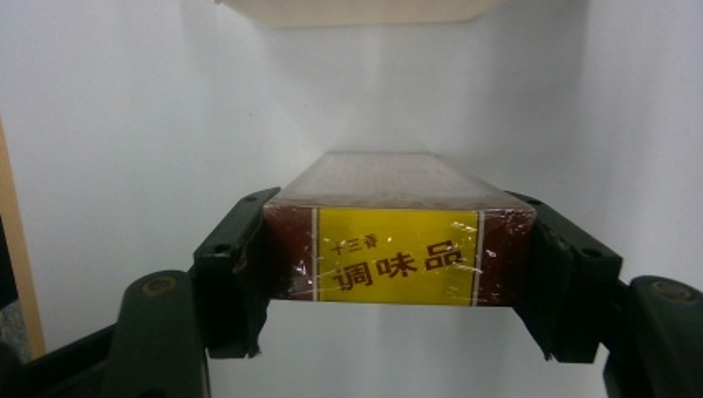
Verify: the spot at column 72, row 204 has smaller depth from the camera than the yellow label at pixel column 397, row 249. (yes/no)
no
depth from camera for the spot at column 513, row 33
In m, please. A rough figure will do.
The spot at column 513, row 33 has a depth from the camera of 0.18 m.
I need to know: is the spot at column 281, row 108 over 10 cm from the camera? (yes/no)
yes
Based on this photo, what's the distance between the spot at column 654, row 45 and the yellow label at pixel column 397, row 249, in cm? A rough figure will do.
In the real scene, the spot at column 654, row 45 and the yellow label at pixel column 397, row 249 are separated by 20 cm, point to point.
